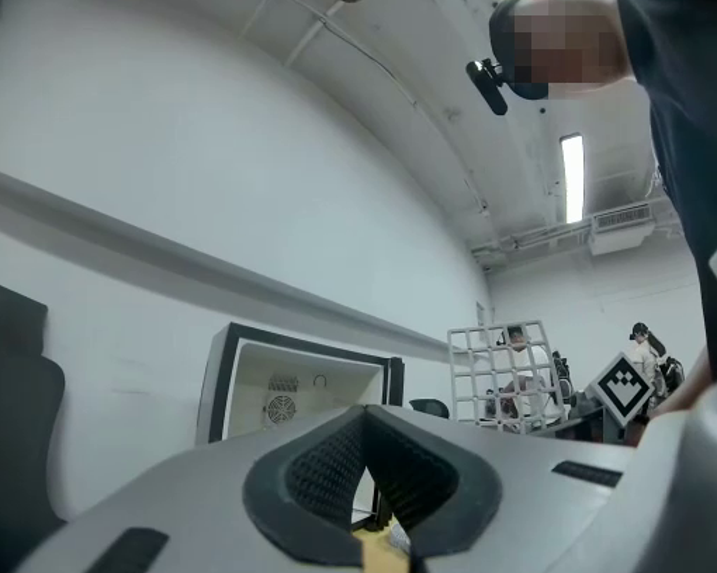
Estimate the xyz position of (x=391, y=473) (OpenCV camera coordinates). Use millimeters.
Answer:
(14, 83, 73)

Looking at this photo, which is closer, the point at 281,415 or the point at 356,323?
the point at 281,415

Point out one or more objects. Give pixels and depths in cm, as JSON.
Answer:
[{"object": "fridge", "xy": [300, 379], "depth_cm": 58.3}]

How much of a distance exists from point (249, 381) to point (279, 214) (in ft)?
2.211

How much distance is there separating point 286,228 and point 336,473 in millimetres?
918

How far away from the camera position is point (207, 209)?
650 mm

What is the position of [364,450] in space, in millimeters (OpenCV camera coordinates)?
(3, 84, 91)

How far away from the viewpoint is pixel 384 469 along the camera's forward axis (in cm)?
7.8

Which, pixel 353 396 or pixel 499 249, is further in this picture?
pixel 499 249

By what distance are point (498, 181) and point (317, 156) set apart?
6.805ft

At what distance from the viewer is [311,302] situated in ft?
3.198

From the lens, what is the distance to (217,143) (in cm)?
71.0

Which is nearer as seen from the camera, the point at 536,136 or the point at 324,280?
the point at 324,280

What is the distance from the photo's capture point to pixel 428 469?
0.057 meters

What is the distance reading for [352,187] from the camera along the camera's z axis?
1267 millimetres

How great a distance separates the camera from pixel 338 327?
111.0 centimetres

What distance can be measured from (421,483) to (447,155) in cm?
231.0

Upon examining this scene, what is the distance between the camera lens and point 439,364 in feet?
5.853
